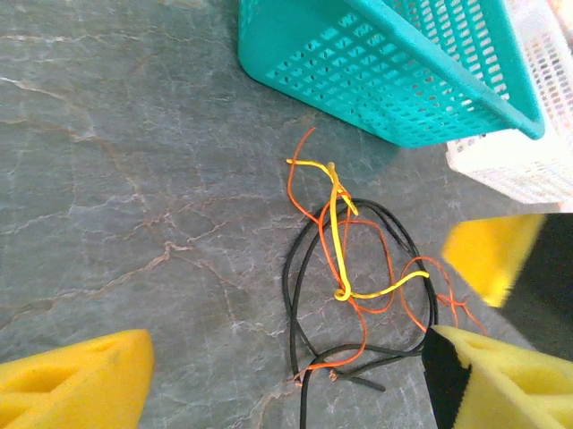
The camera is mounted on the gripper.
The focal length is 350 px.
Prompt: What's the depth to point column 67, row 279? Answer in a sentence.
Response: The estimated depth of point column 67, row 279 from the camera is 14.6 cm.

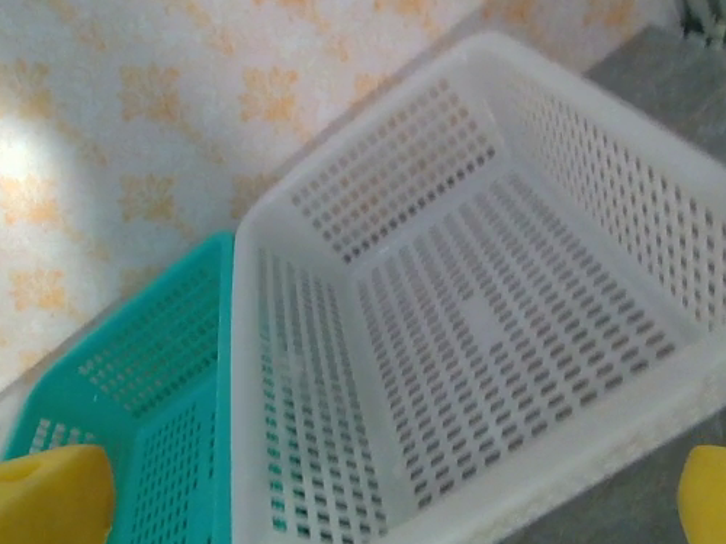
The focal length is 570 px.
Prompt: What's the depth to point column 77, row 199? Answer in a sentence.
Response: The estimated depth of point column 77, row 199 from the camera is 50.3 cm.

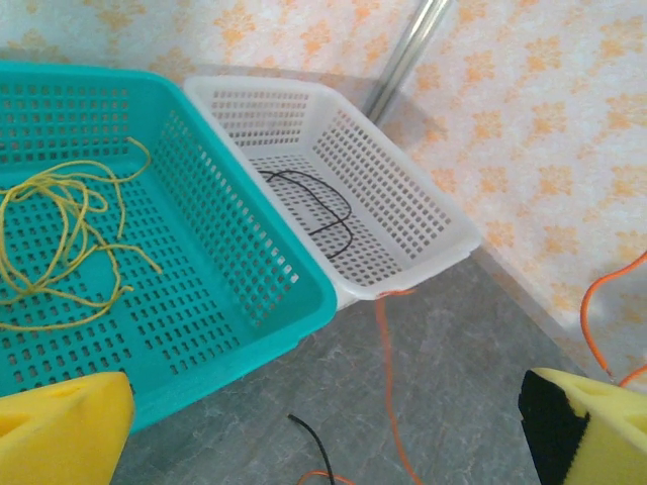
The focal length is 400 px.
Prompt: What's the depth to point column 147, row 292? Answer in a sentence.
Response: The estimated depth of point column 147, row 292 from the camera is 37.5 cm.

